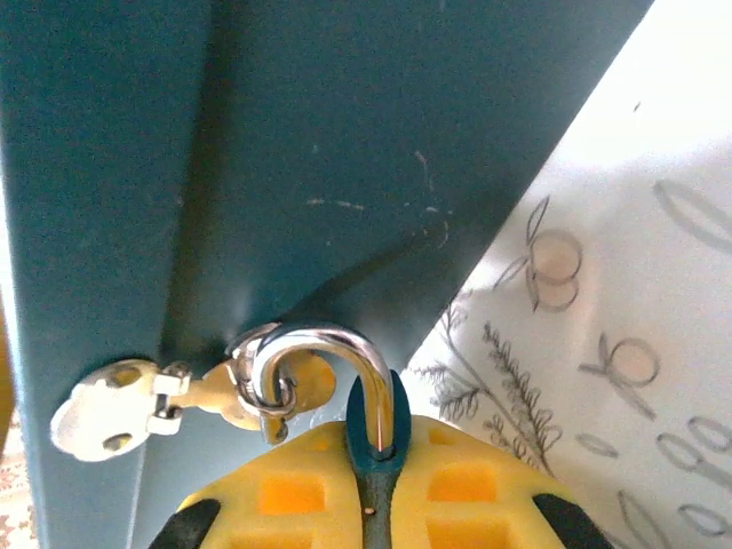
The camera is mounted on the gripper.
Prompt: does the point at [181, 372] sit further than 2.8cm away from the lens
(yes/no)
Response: Yes

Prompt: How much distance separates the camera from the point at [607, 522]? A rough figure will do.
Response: ~7cm

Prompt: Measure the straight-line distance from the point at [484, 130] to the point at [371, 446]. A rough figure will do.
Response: ~5cm

